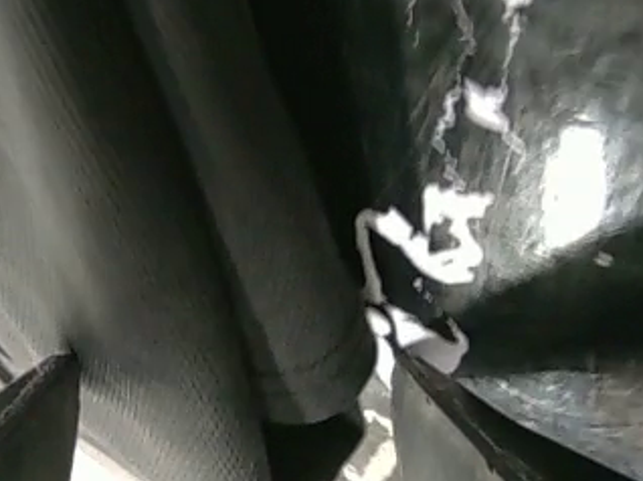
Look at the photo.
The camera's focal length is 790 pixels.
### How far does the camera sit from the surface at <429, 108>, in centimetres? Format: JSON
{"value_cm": 9.9}

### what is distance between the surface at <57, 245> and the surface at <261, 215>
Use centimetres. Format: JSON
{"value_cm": 3.3}

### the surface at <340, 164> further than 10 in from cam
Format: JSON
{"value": false}

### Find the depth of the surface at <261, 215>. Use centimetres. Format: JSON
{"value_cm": 10.9}

